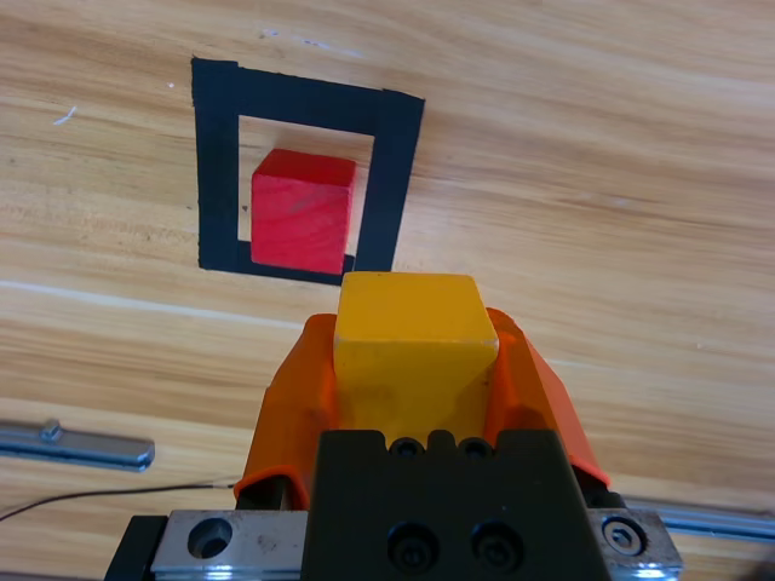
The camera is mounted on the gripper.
Measured side to side, is the red cube at <303, 190> larger than 8 centimeters?
a. No b. Yes
Answer: a.
Which is the closer of the two, the red cube at <303, 190> or the yellow cube at <415, 339>?
a. the red cube b. the yellow cube
Answer: b.
Judging from the image, how far is the red cube at <303, 190> from the yellow cube at <415, 339>?
a. 6.1 centimeters b. 9.8 centimeters
Answer: b.
